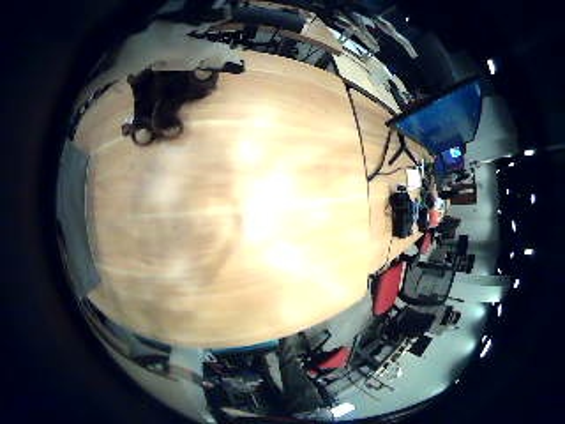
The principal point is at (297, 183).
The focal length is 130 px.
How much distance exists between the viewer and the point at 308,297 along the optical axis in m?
0.248

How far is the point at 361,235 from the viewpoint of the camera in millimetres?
320

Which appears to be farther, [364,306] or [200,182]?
[364,306]

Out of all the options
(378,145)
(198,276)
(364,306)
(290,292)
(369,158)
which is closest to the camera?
(198,276)

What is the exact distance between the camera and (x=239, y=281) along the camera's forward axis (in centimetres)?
19.9

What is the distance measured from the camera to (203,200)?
7.50 inches

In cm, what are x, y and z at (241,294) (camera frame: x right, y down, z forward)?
(-10.0, 18.3, 19.7)

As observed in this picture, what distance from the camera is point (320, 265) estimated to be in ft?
0.872

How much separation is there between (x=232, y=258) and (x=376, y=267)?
50.4cm

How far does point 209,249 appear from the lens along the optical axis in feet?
0.612

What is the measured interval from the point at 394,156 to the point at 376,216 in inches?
12.50

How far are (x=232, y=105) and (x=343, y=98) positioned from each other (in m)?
0.335

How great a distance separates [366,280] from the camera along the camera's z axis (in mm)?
325

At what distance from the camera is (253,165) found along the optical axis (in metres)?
0.228

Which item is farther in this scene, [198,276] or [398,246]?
[398,246]

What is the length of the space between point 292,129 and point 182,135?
21.6 centimetres

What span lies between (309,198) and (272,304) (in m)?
0.232

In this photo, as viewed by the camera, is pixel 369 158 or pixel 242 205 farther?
pixel 369 158

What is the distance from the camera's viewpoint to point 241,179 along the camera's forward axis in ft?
0.715

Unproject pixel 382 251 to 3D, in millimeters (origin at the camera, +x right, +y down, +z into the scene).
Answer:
(338, 220, 431)

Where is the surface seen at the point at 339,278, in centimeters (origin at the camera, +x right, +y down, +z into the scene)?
(11.1, 20.6, 28.5)

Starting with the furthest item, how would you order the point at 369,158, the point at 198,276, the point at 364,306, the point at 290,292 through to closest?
1. the point at 364,306
2. the point at 369,158
3. the point at 290,292
4. the point at 198,276

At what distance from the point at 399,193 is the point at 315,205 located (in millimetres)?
409
